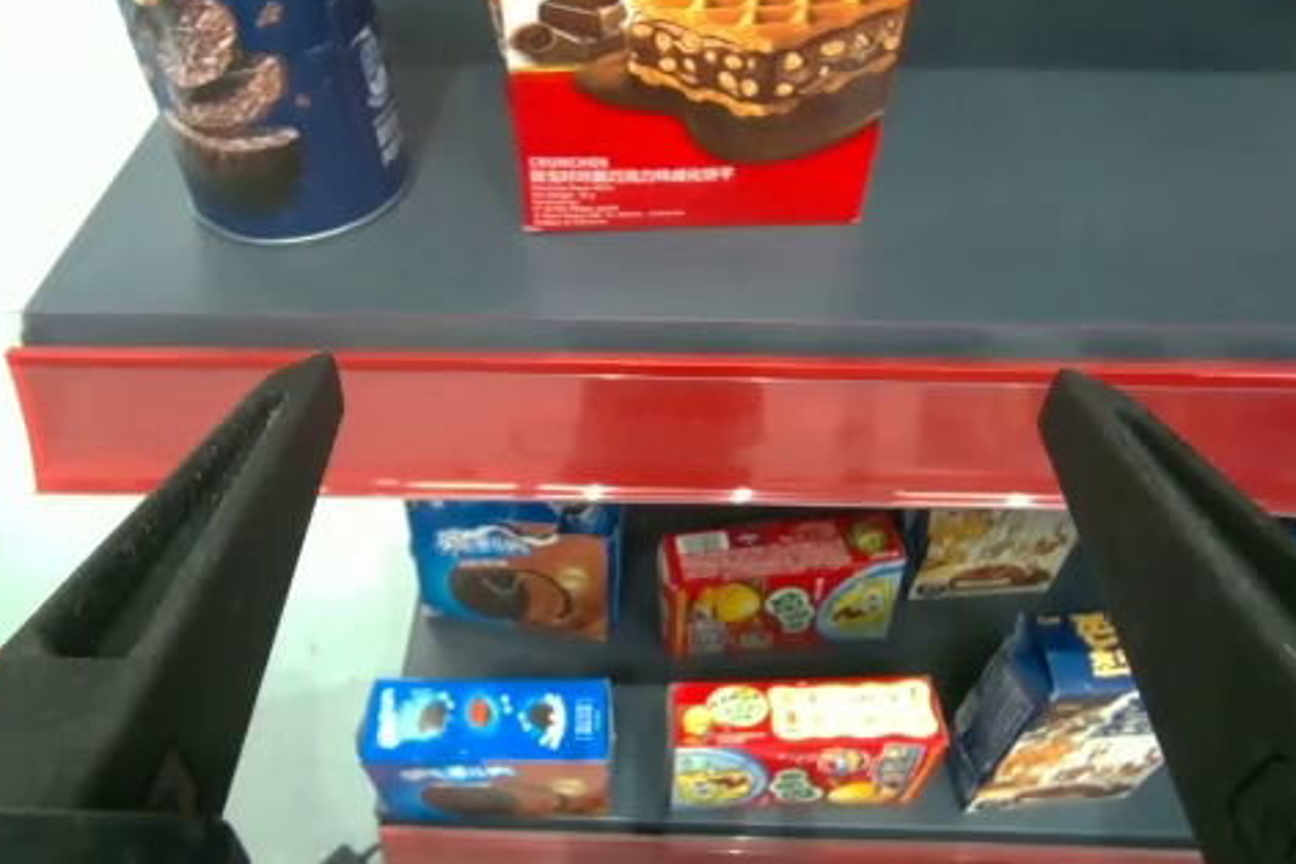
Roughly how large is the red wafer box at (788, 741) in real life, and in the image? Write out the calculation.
Physical size ≈ 14.8 cm
Opposite edges: (675, 741), (945, 741)
Size in the image = 945 - 675 = 270 px
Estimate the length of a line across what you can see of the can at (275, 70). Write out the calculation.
Physical size ≈ 5.8 cm
Opposite edges: (157, 102), (377, 43)
Size in the image = √((377 - 157)² + (102 - 43)²) = 228 px
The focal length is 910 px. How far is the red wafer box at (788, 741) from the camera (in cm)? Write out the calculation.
Depth = focal length × physical size / size in the image = 910 × 14.8 / 270 = 49.9 cm
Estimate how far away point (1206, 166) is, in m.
0.275
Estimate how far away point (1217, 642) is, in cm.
8.8
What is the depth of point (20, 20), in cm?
238.1
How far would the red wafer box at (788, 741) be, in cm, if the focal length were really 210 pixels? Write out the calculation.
Depth = focal length × physical size / size in the image = 210 × 14.8 / 270 = 11.5 cm
